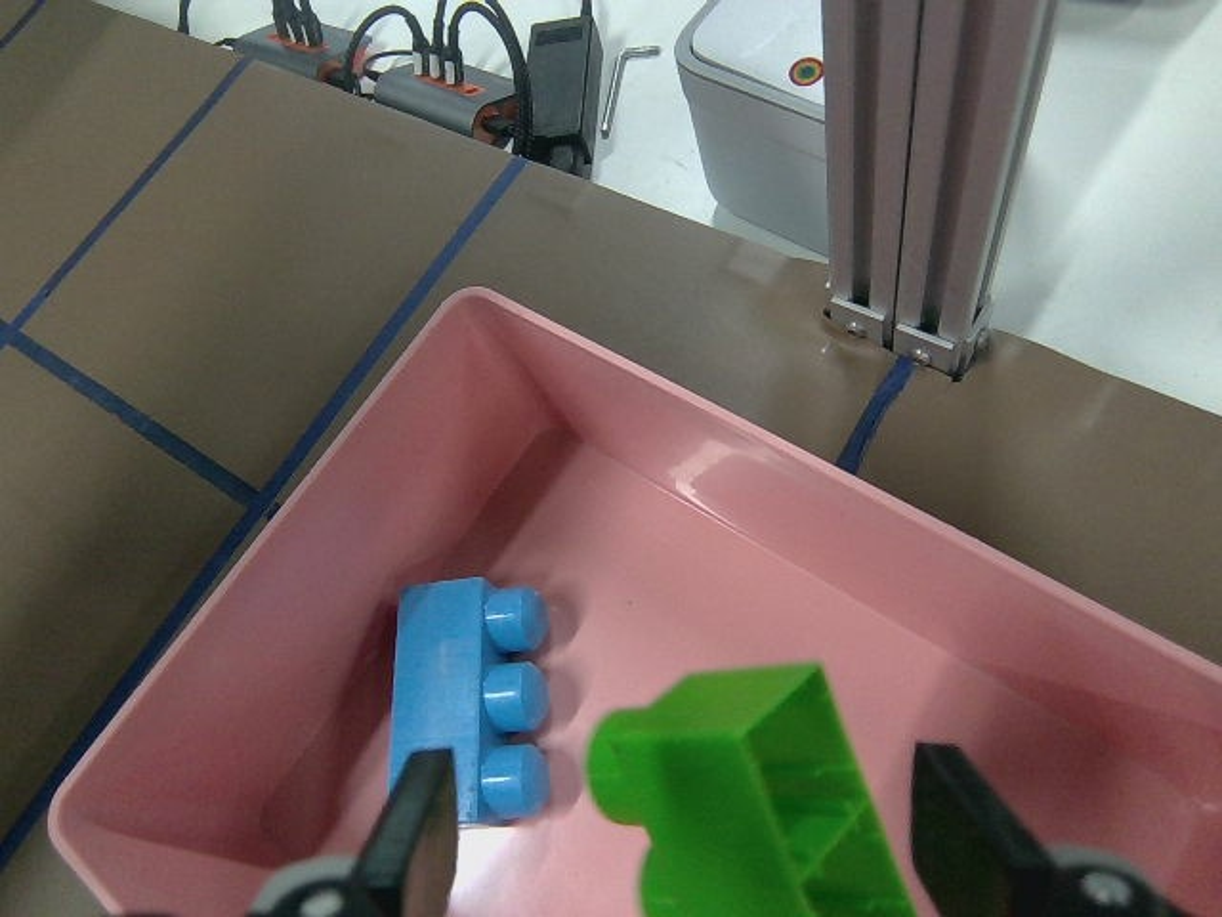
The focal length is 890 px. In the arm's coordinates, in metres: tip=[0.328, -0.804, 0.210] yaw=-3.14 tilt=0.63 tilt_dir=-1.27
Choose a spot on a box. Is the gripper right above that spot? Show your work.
Box: at (684, 543)
Where the gripper would land: (768, 854)
Error right in the picture: about -0.024 m
Error up in the picture: about 0.125 m
Picture right, in the arm's axes = (cos(yaw), sin(yaw)) = (cos(-3.14), sin(-3.14)) = (-1.000, -0.002)
Picture up, in the arm's axes = (-sin(yaw), cos(yaw)) = (0.002, -1.000)
Move = error right * picture right + error up * picture up = -0.024 * (-1.000, -0.002) + 0.125 * (0.002, -1.000) = (0.024, -0.125) m
Target = tip + move = (0.328, -0.804) + (0.024, -0.125) = (0.352, -0.929) m
Length of the move = sqrt(0.024^2 + (-0.125)^2) = 0.127 m
Lined up (within 0.02 m)? 0.127 >= 0.02, so no
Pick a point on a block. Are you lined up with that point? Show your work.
Block: at (464, 688)
Where the gripper would land: (768, 854)
Error right in the picture: about -0.110 m
Error up in the picture: about 0.061 m
Picture right, in the arm's axes = (cos(yaw), sin(yaw)) = (cos(-3.14), sin(-3.14)) = (-1.000, -0.002)
Picture up, in the arm's axes = (-sin(yaw), cos(yaw)) = (0.002, -1.000)
Move = error right * picture right + error up * picture up = -0.110 * (-1.000, -0.002) + 0.061 * (0.002, -1.000) = (0.110, -0.061) m
Target = tip + move = (0.328, -0.804) + (0.110, -0.061) = (0.438, -0.865) m
Length of the move = sqrt(0.110^2 + (-0.061)^2) = 0.126 m
Lined up (within 0.02 m)? 0.126 >= 0.02, so no
